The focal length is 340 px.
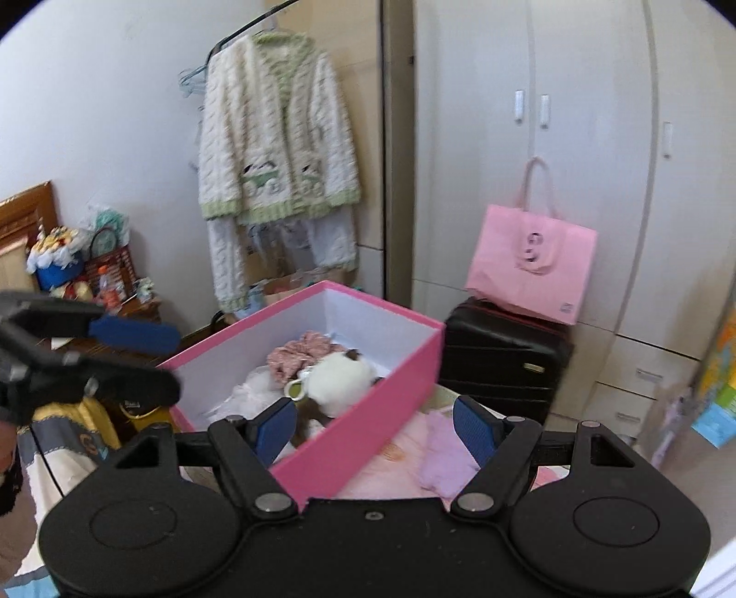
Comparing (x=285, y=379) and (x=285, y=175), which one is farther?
(x=285, y=175)

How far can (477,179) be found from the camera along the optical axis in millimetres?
895

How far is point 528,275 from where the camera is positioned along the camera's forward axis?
815 mm

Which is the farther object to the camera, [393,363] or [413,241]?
[413,241]

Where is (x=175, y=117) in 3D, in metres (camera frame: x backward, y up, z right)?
(-1.107, 0.920, -0.866)

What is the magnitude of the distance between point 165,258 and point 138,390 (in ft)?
5.11

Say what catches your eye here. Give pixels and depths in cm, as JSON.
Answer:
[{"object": "pink box", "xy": [368, 416], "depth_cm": 32.0}, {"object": "white plush toy", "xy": [338, 379], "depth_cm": 37.1}, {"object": "black suitcase", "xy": [504, 363], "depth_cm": 85.2}]

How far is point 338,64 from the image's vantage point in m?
1.01

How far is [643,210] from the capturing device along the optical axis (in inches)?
26.02

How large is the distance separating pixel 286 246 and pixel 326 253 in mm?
339

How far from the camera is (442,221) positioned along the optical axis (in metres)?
1.01

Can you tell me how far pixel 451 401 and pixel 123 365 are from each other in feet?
1.33

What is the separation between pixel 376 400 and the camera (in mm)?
320

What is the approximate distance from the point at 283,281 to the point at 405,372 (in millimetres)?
1093

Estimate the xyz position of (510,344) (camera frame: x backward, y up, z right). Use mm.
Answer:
(-828, -45, 349)

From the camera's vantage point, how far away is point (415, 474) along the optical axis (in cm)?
35.1

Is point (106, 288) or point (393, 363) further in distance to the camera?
point (106, 288)

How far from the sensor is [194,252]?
4.823 ft
